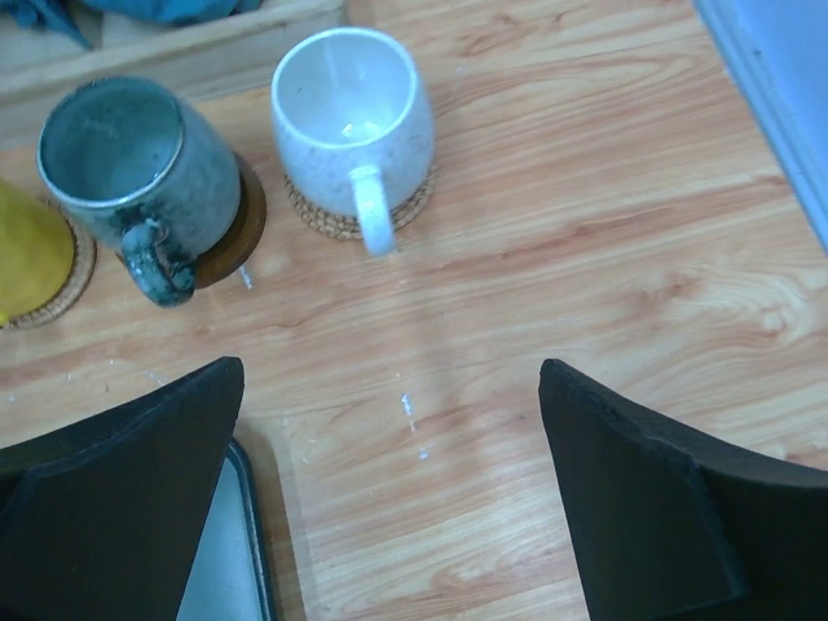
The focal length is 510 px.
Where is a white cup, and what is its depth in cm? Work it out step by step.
Pixel: (349, 97)
Endpoints: (331, 30), (383, 252)
Span in the image = √((383 - 331)² + (252 - 30)²) = 228 px
True span ≈ 12.6 cm
Distance = focal length · true span / span in the image = 510 · 12.6 / 228 = 28.2 cm
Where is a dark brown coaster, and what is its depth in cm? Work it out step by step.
Pixel: (234, 249)
Endpoints: (216, 281), (256, 175)
Span in the image = √((256 - 216)² + (281 - 175)²) = 113 px
True span ≈ 8.0 cm
Distance = focal length · true span / span in the image = 510 · 8.0 / 113 = 36.1 cm
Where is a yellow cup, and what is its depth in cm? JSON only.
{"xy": [35, 238], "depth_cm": 30.3}
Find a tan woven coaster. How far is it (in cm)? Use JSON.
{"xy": [340, 227], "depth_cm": 34.2}
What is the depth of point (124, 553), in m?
0.090
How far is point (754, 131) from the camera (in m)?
0.352
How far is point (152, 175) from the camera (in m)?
0.341
